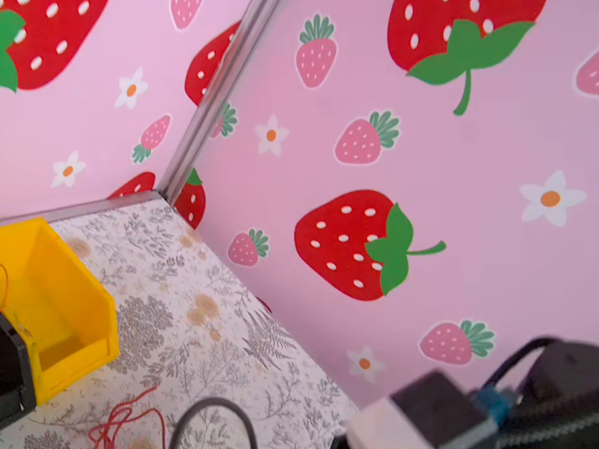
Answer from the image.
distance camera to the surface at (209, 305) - 69.1 centimetres.
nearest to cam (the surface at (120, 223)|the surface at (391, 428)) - The surface at (391, 428).
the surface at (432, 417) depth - 18.5 centimetres.
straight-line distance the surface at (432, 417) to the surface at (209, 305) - 54.3 centimetres.
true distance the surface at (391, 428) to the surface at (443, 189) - 57.1 centimetres.
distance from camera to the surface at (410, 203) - 74.0 centimetres.
